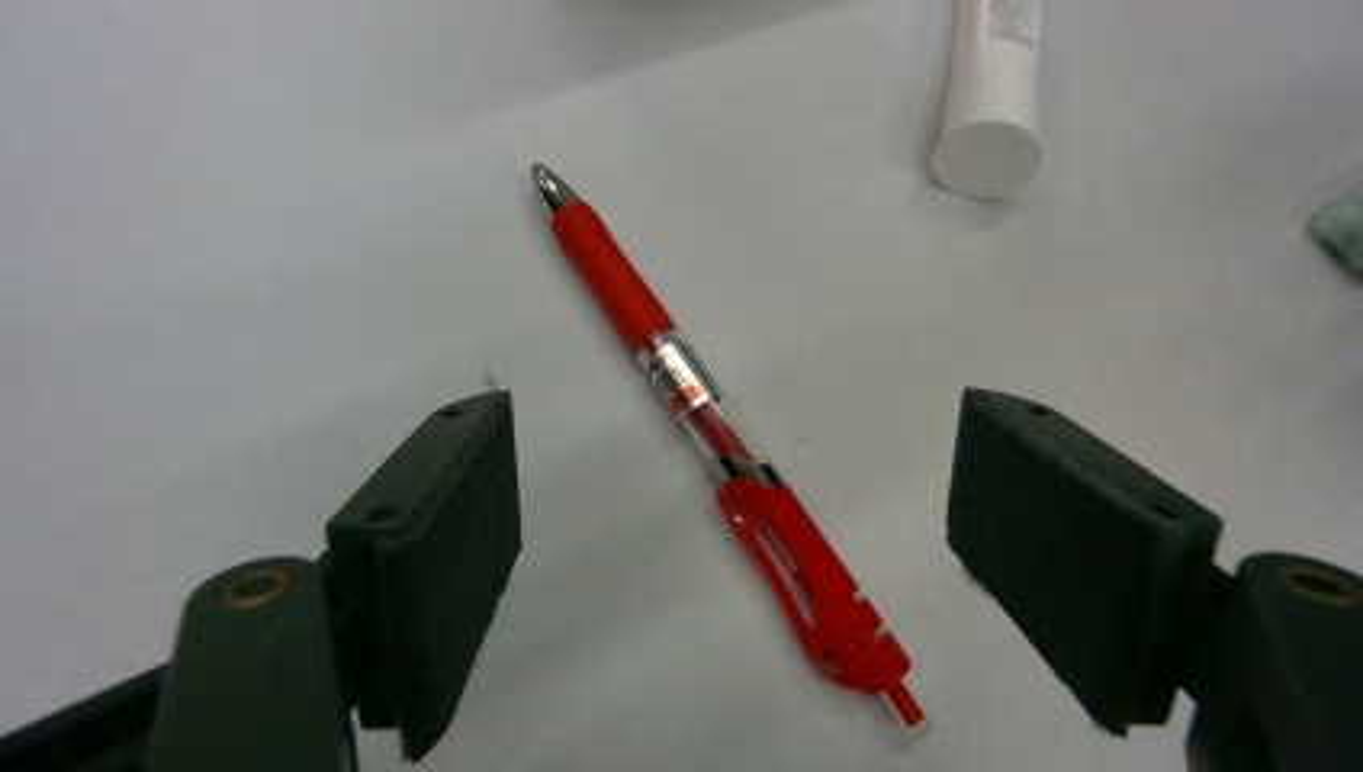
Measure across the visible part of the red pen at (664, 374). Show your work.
Real size ~ 14.6 cm
Edges: (534, 185), (900, 718)
Size in the image = sqrt((900 - 534)**2 + (718 - 185)**2) = 647 px
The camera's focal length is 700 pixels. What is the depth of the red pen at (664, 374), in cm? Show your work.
Depth = focal length * real size / size in the image = 700 * 14.6 / 647 = 15.8 cm
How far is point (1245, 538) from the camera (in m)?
0.167
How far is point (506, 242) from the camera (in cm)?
16.9
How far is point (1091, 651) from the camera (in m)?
0.076
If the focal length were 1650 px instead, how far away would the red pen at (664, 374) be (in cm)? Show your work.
Depth = focal length * real size / size in the image = 1650 * 14.6 / 647 = 37.2 cm
